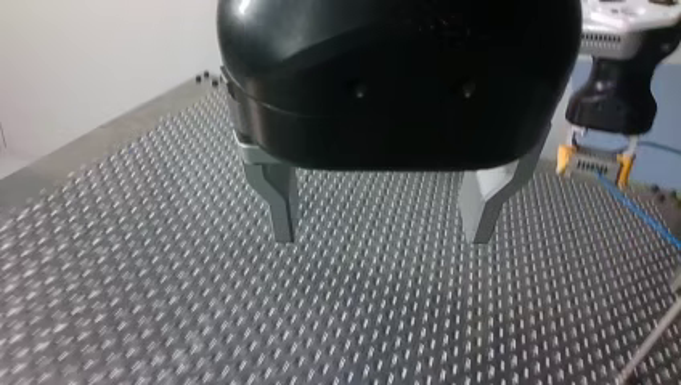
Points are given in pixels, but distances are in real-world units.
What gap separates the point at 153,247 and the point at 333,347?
0.648 feet

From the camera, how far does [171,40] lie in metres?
1.337

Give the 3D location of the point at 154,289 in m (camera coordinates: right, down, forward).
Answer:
(-0.163, 0.070, 0.417)

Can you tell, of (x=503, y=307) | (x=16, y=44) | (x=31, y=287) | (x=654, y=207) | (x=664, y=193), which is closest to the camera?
(x=31, y=287)

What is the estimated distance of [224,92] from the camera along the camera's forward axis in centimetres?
80.7

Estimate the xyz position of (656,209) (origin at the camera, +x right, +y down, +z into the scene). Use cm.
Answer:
(45.5, 0.2, 71.9)

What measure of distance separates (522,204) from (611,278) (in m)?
0.151

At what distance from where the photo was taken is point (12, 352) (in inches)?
13.56

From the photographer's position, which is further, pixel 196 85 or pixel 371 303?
pixel 196 85

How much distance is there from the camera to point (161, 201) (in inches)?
20.69

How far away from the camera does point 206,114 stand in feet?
2.378

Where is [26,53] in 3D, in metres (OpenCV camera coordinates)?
(-0.968, -0.467, 1.479)

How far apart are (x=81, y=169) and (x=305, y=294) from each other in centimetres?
30.7

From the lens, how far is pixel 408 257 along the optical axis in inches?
20.37

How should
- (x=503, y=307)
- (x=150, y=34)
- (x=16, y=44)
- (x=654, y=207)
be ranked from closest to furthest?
(x=503, y=307) < (x=654, y=207) < (x=150, y=34) < (x=16, y=44)

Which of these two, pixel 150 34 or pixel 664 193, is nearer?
pixel 664 193

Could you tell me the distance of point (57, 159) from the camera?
556mm

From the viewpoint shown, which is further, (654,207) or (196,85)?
(196,85)

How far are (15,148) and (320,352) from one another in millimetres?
1745

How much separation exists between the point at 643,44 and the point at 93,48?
145.6 centimetres

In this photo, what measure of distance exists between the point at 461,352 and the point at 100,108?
1.463 metres

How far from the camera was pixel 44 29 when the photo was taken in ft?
4.671

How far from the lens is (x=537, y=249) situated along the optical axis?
57.4 cm
